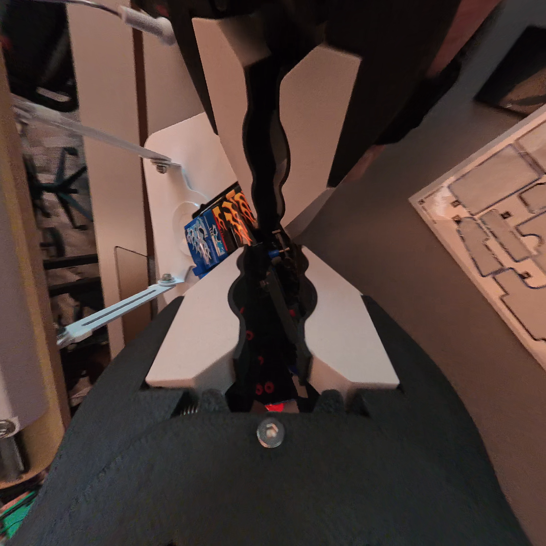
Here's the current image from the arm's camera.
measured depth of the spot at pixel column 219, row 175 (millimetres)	233
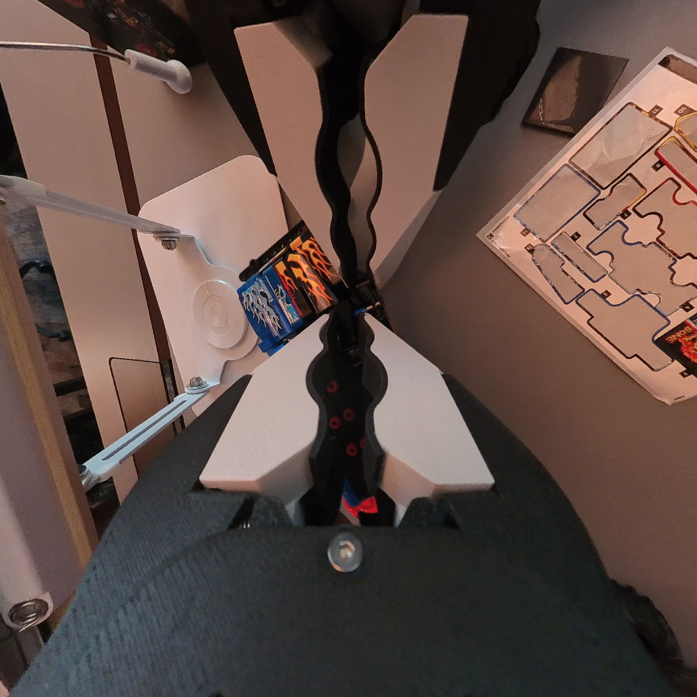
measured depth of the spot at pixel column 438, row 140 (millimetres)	88
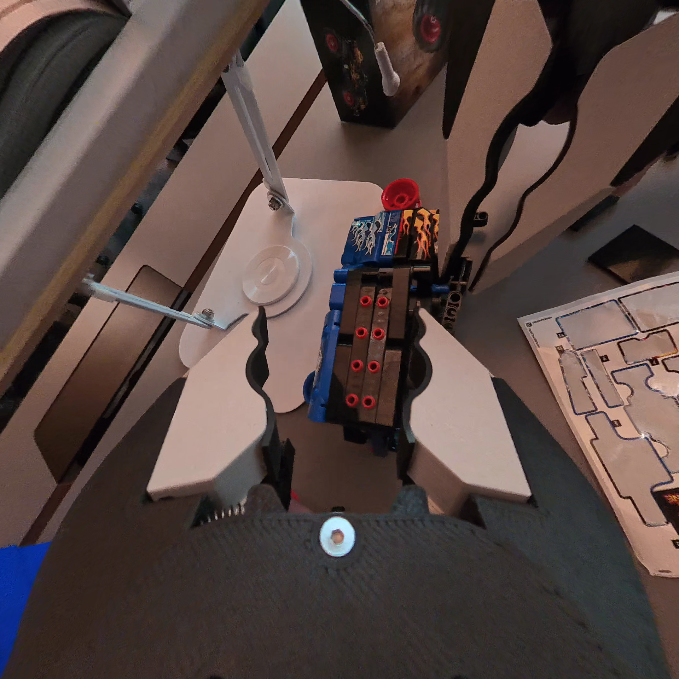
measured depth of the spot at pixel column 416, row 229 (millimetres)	169
